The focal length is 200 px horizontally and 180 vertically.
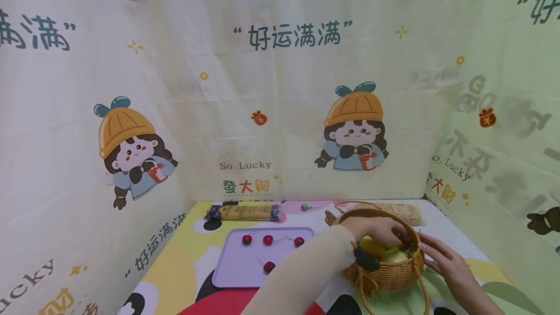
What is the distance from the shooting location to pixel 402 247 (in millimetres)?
556

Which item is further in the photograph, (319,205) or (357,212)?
(319,205)

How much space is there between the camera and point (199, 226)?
76.5 centimetres

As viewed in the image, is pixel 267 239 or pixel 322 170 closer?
pixel 267 239

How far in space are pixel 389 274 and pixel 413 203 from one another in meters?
0.42

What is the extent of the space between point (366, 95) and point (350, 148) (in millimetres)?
221

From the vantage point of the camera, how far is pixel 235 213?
2.568 feet

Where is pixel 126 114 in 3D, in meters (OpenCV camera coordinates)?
(-0.488, -0.150, 0.640)

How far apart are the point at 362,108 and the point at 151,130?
2.473 ft

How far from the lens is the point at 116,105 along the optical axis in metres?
0.61

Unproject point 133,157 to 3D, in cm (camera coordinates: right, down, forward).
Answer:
(-49.4, 0.0, 67.8)

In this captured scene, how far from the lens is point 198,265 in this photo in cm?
61.3

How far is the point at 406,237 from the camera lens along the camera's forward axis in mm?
541

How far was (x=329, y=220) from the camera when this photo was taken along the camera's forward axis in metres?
0.65

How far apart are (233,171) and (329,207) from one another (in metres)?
0.43

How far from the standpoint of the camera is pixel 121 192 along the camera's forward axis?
631 mm

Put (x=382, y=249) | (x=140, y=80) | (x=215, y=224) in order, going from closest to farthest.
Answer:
(x=382, y=249) < (x=140, y=80) < (x=215, y=224)

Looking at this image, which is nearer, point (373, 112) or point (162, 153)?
point (373, 112)

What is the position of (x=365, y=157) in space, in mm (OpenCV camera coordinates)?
(326, -1, 781)

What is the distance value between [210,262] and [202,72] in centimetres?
68.0

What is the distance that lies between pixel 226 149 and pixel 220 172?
121 millimetres

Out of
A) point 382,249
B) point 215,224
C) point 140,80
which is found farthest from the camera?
point 215,224

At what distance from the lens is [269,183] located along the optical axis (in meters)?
0.86
